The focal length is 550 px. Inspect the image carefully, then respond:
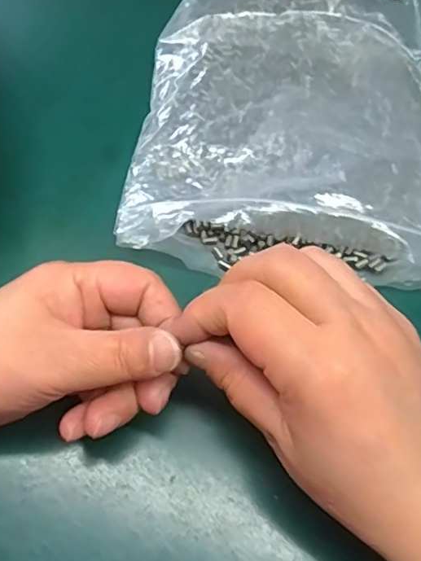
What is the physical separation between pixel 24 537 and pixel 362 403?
6.31 inches

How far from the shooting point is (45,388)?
0.21 metres

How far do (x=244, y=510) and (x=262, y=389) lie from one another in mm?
75

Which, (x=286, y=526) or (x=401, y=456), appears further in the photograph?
(x=286, y=526)

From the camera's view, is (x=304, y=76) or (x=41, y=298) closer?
(x=41, y=298)

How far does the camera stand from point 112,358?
21.6cm

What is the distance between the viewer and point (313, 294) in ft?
0.64

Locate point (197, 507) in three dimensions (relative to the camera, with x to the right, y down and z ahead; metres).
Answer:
(-0.006, 0.102, 0.255)

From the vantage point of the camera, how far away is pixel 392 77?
1.169ft

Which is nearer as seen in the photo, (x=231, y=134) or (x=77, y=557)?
(x=77, y=557)

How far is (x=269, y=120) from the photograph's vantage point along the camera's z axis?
1.124 ft

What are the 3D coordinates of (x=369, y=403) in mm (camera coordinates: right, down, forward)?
(52, 40, 183)

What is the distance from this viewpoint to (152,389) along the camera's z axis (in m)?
0.23

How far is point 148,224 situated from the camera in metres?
0.29

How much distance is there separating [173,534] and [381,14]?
0.35 m

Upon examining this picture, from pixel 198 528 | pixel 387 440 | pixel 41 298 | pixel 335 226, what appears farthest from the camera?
pixel 335 226

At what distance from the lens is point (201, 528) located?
0.25 meters

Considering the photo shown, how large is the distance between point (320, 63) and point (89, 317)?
9.93 inches

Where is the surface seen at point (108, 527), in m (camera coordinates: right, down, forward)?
(-0.045, 0.108, 0.247)

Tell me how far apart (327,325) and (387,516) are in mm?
66

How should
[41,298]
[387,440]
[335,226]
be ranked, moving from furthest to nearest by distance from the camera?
[335,226], [41,298], [387,440]

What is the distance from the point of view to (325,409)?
0.598ft

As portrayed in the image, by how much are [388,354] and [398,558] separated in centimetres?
6.9
